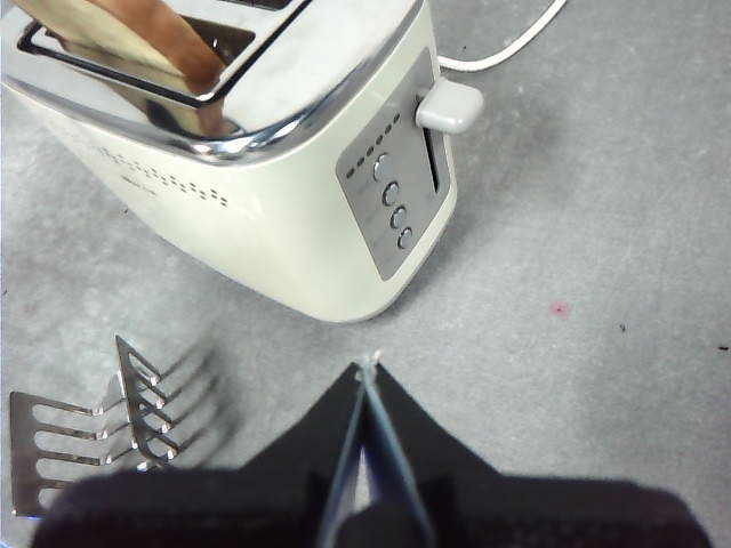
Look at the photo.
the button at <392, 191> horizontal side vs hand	right
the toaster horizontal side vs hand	left
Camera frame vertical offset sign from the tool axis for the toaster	up
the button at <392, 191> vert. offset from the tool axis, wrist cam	0.014 m up
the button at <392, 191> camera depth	0.273 m
